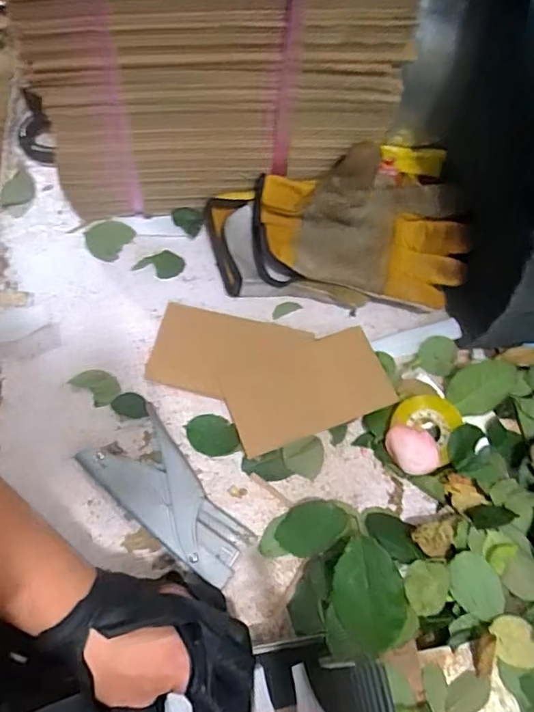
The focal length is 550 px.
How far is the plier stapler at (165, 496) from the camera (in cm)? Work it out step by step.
Opposite edges: (111, 452), (221, 589)
Real size ≈ 13.9 cm
Apparent size = √((221 − 111)² + (589 − 452)²) = 176 px
Distance = focal length × real size ÷ apparent size = 550 × 13.9 ÷ 176 = 43.4 cm
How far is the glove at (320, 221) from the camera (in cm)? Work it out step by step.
Opposite edges: (205, 226), (467, 226)
Real size ≈ 23.3 cm
Apparent size = 467 − 205 = 262 px
Distance = focal length × real size ÷ apparent size = 550 × 23.3 ÷ 262 = 48.9 cm
